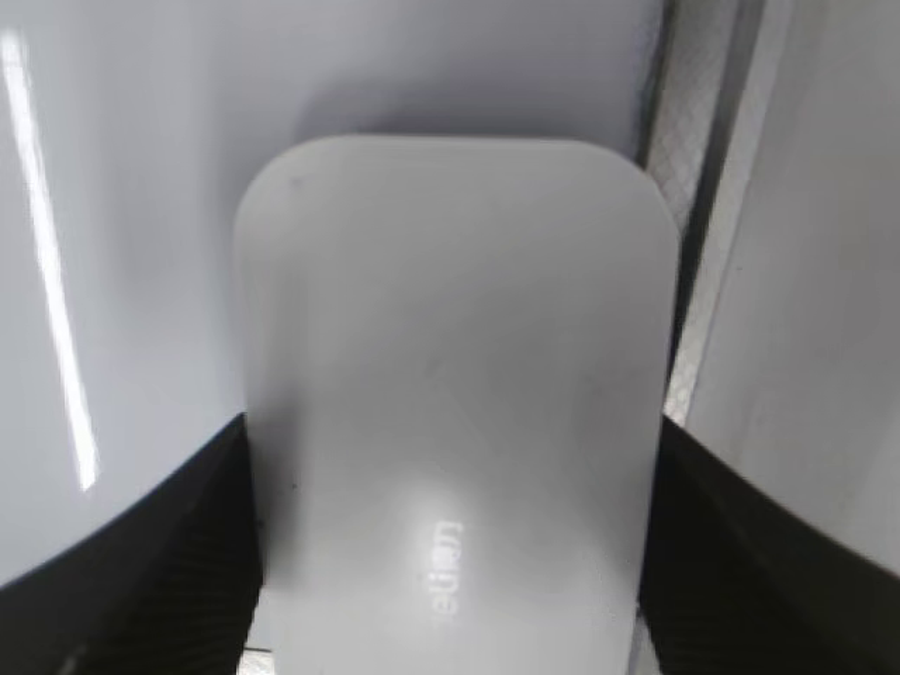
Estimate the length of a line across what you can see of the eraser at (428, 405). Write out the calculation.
Real size: about 5.9 cm
Edges: (248, 405), (660, 405)
Apparent size = 660 - 248 = 412 px
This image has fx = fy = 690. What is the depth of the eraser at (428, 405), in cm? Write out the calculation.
Depth = focal length * real size / apparent size = 690 * 5.9 / 412 = 9.9 cm
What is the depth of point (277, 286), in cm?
9.4
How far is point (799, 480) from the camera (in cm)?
14.9
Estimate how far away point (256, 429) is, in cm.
10.2
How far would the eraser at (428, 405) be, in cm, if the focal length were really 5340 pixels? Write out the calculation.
Depth = focal length * real size / apparent size = 5340 * 5.9 / 412 = 76.5 cm
